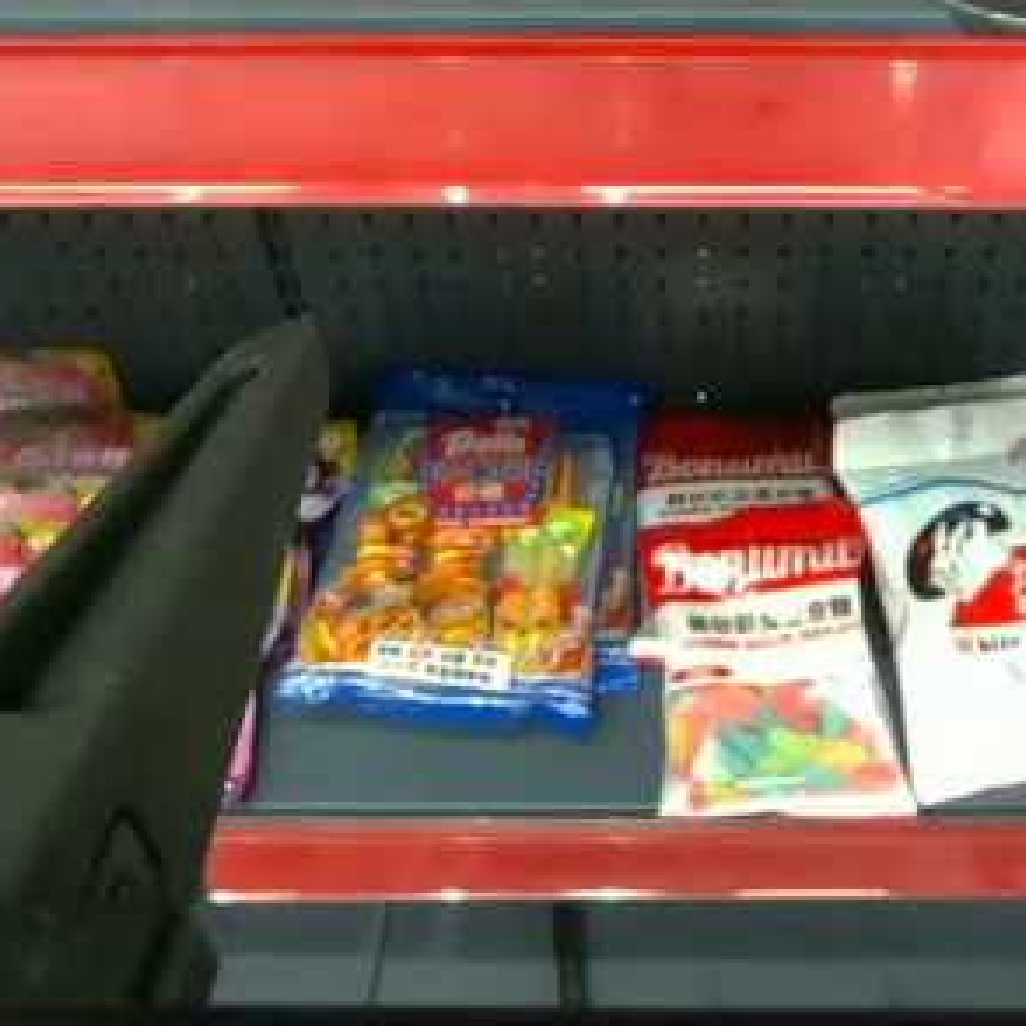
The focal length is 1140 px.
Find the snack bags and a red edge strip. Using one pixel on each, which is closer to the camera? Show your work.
Snack bags: pixel (765, 639), depth: about 58.6 cm
Red edge strip: pixel (621, 117), depth: about 27.0 cm
Comparison: 27.0 < 58.6
Closer to the camera: red edge strip
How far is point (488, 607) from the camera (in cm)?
60.1
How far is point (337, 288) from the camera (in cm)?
68.6
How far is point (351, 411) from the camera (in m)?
0.74
